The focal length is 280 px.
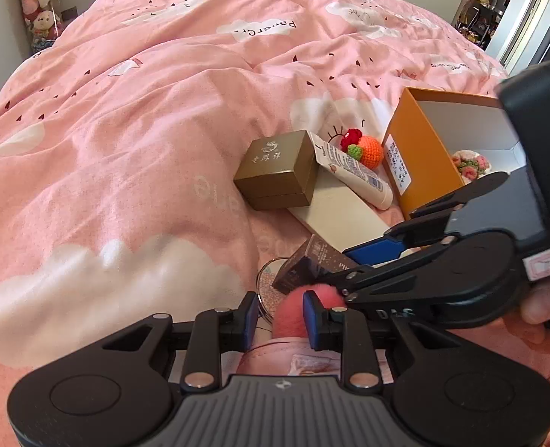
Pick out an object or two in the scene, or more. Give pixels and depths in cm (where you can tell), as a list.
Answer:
- doorway [526, 24]
- pink quilt [130, 129]: 21.1 cm
- cream tube [351, 169]: 28.2 cm
- gold box [277, 169]: 23.1 cm
- pink fluffy ball [294, 311]
- flat cream case [338, 213]: 27.0 cm

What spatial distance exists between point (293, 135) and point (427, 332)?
0.214 meters

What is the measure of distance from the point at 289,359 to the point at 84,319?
0.348 ft

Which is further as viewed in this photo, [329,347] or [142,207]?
[142,207]

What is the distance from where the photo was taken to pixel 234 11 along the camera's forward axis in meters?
0.502

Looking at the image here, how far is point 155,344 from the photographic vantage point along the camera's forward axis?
0.073 metres

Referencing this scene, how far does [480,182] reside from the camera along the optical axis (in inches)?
6.03

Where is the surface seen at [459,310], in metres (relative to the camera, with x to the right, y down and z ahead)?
(0.069, 0.032, 0.085)

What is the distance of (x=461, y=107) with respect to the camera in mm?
274

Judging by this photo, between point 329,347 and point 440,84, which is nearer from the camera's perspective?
point 329,347

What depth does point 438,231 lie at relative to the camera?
6.35 inches

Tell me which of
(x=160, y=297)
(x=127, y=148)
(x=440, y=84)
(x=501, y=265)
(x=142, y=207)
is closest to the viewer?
(x=501, y=265)

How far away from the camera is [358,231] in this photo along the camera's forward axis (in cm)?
26.5

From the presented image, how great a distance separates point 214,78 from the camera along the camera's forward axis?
0.271m

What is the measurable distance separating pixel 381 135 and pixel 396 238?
0.730 ft

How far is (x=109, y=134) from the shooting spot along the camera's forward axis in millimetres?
202

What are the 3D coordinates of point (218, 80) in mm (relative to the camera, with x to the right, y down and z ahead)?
(-63, -157, 276)

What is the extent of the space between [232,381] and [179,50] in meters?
0.389
